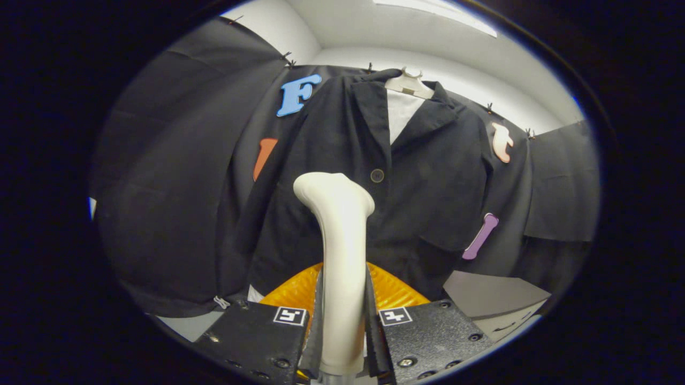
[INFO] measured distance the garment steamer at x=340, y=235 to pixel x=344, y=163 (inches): 6.8
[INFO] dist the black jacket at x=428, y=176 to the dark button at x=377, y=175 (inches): 3.4
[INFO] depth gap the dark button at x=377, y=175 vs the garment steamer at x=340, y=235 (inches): 5.3
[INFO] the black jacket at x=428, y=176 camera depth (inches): 10.2
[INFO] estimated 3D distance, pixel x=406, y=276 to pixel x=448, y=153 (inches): 10.0
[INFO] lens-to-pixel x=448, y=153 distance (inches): 10.4
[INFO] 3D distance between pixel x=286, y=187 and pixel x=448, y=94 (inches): 43.0
